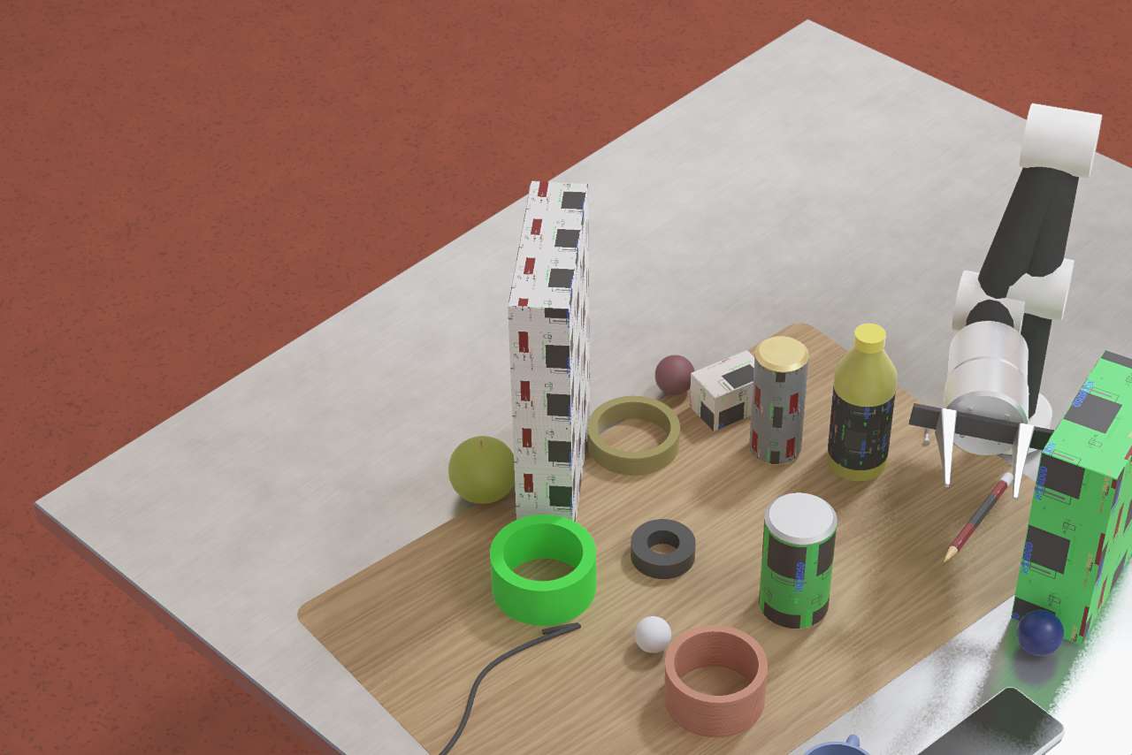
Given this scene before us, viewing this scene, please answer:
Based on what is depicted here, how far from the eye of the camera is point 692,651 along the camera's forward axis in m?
1.94

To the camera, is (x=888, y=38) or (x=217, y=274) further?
(x=888, y=38)

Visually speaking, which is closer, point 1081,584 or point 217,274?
point 1081,584

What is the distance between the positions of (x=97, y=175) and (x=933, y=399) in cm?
187.2

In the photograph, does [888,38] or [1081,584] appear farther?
[888,38]

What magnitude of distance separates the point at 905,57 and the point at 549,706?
2.23 m

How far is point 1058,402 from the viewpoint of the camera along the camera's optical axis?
2.23 meters

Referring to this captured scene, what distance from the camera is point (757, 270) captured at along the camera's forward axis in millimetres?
2406

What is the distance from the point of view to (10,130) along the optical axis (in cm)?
374.2

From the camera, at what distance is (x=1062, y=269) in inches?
80.29

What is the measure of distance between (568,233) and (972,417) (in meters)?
0.41

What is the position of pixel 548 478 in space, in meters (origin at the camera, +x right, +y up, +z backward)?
(-0.016, -0.097, -2.025)

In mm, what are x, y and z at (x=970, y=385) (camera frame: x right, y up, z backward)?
(368, -7, -1935)

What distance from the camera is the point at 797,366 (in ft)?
6.82

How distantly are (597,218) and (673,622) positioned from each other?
25.09 inches

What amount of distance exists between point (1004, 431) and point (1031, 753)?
0.29 m

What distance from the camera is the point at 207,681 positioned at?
2783mm

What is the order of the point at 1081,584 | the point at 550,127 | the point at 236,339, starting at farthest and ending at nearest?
the point at 550,127
the point at 236,339
the point at 1081,584

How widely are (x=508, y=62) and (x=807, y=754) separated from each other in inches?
91.70

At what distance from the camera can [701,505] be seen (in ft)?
6.96

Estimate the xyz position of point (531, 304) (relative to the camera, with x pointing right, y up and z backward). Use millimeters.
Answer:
(-30, 65, -1890)

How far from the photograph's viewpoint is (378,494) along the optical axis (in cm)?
214.1

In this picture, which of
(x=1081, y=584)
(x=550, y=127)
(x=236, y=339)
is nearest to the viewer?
(x=1081, y=584)
